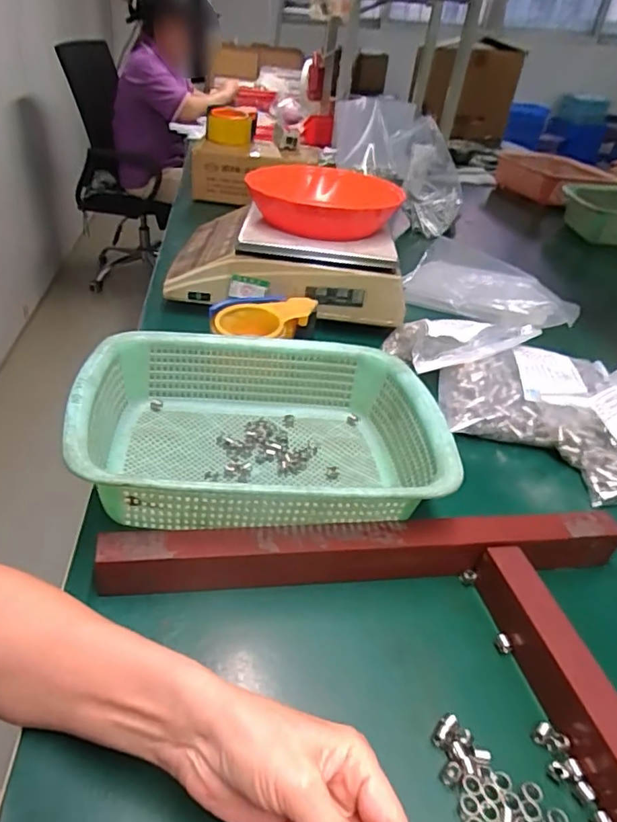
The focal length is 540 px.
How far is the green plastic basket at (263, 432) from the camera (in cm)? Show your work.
Opposite edges: (61, 434), (454, 437)
Actual span ≈ 33.6 cm
Span in the image = √((454 − 61)² + (437 − 434)²) = 393 px
Distance from the camera = focal length × actual span / span in the image = 540 × 33.6 / 393 = 46.2 cm
